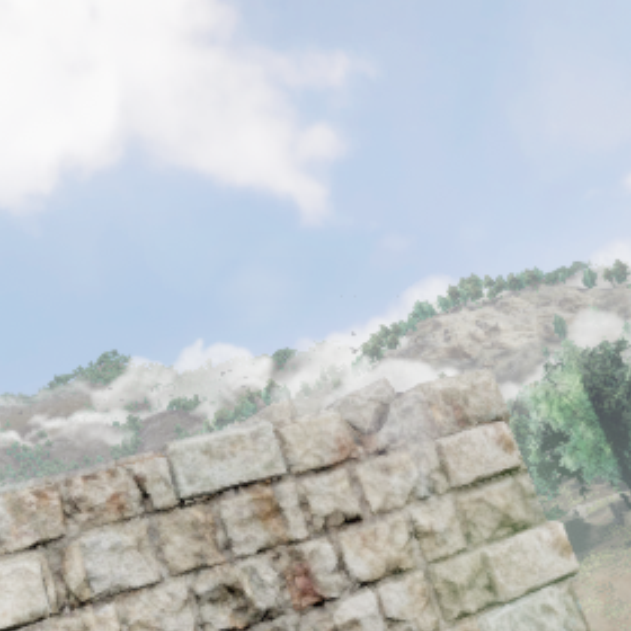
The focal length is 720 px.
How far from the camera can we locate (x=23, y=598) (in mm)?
4016

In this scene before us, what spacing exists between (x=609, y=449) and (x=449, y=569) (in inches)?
1655

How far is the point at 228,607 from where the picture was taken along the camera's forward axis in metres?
4.40

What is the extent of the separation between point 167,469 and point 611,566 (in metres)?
41.9

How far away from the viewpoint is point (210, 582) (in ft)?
14.5

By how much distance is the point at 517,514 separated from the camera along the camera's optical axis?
5.37 m

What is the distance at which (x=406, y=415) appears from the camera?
5402 mm

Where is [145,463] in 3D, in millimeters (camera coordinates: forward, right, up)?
(4606, -1091, -990)

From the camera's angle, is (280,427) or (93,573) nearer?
(93,573)

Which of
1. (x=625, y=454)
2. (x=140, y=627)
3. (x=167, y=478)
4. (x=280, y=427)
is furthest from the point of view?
(x=625, y=454)

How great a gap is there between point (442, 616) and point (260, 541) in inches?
54.5

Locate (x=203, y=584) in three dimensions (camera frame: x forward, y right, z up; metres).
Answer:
(4.41, -0.69, -1.71)

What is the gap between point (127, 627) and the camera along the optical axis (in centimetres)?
416

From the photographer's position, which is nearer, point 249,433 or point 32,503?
point 32,503

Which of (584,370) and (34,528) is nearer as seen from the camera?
(34,528)

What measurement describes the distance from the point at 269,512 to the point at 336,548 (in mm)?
525

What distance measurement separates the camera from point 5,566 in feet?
13.4

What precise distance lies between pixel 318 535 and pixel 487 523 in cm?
134

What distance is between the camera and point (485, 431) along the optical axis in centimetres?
552

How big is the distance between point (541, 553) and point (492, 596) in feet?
1.72

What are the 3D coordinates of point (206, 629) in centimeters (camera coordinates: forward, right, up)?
(430, -66, -195)

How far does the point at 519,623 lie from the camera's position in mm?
4924

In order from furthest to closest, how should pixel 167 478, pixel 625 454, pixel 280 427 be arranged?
pixel 625 454
pixel 280 427
pixel 167 478
